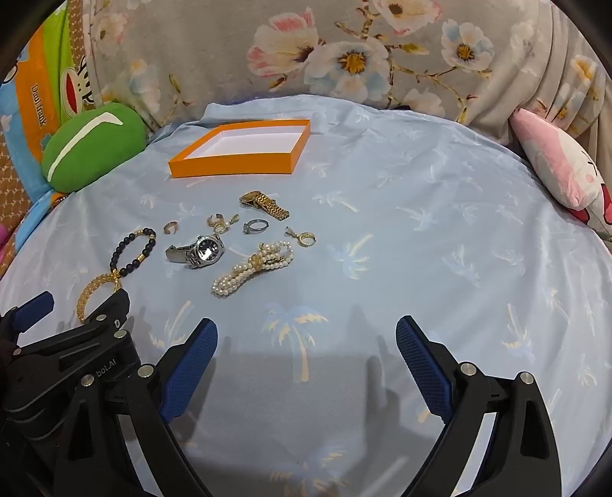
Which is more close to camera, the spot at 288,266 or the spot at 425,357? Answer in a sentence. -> Out of the spot at 288,266 and the spot at 425,357, closest to the camera is the spot at 425,357.
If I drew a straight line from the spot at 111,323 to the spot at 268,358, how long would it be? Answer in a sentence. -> In the real scene, the spot at 111,323 and the spot at 268,358 are separated by 0.097m, point to point.
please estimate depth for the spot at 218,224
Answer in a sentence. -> The camera is separated from the spot at 218,224 by 0.230m.
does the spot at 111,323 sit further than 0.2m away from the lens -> Nope
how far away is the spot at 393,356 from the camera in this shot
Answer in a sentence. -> In this image, the depth of the spot at 393,356 is roughly 0.131m.
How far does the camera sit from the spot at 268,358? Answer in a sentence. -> As far as I can tell, the spot at 268,358 is 0.133m from the camera.
